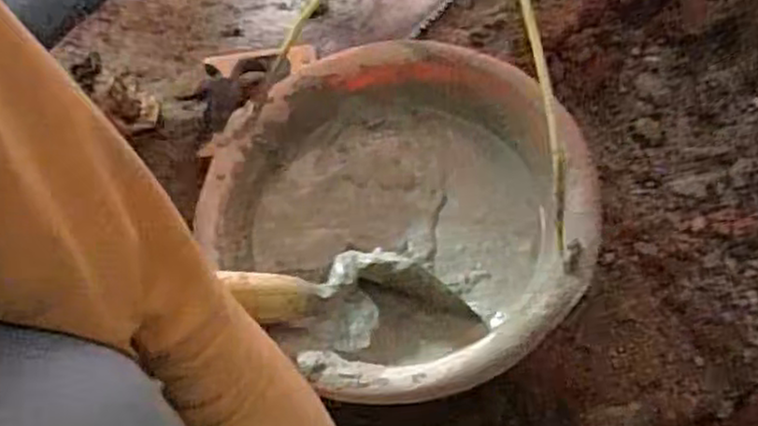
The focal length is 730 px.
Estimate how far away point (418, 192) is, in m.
0.51
